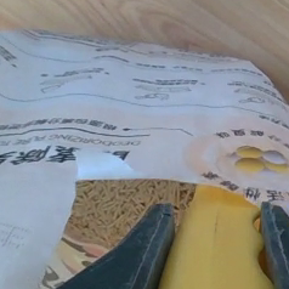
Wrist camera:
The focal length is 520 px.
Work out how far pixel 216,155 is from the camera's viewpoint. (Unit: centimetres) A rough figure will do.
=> 15 centimetres
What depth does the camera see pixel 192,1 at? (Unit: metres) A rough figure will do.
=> 0.35 metres
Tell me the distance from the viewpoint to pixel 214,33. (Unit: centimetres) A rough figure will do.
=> 35 centimetres
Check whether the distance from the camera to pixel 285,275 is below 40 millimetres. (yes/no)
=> No
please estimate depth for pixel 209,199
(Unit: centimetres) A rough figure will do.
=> 14 centimetres
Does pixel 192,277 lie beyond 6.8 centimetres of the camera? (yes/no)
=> Yes
